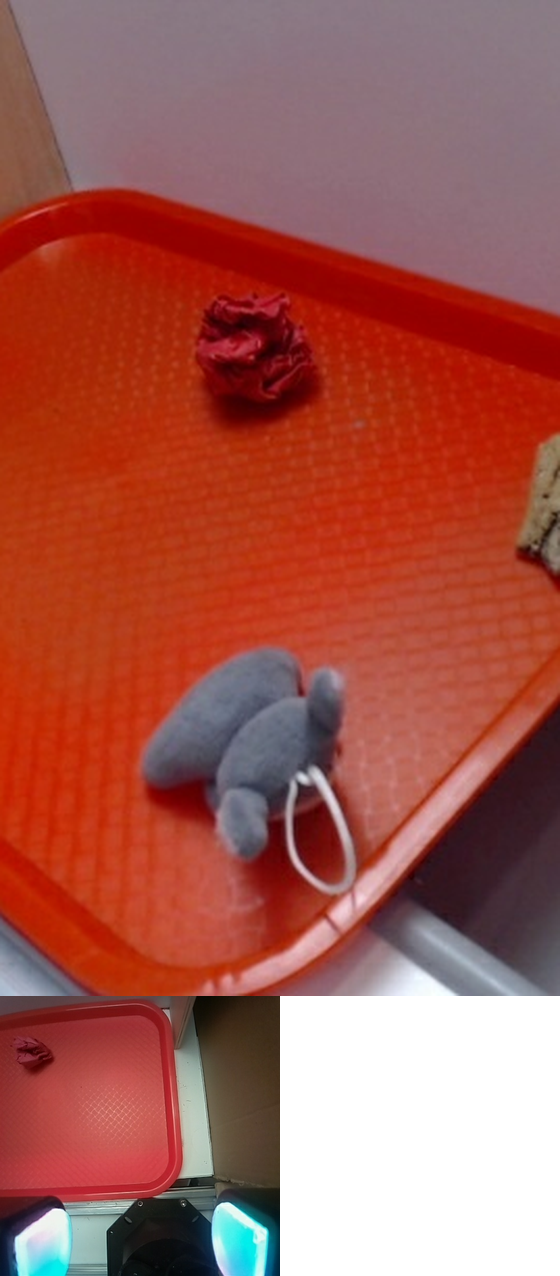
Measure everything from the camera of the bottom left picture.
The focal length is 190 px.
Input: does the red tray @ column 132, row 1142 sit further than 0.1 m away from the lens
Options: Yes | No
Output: Yes
